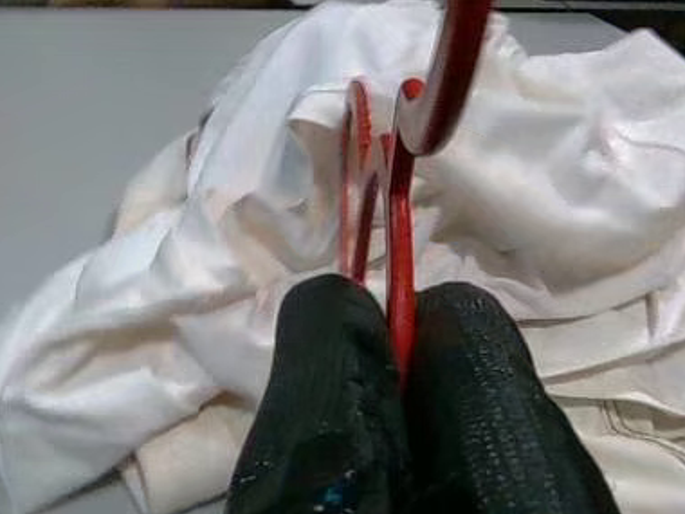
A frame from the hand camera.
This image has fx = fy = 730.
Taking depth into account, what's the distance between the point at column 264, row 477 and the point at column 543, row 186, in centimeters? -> Around 25.0 centimeters.
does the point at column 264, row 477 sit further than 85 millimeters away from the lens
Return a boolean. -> False
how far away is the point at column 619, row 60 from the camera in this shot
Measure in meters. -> Around 0.350 meters.
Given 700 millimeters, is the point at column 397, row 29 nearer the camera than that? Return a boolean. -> True
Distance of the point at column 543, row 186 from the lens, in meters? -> Around 0.292 meters.
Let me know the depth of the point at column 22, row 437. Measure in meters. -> Around 0.240 meters.
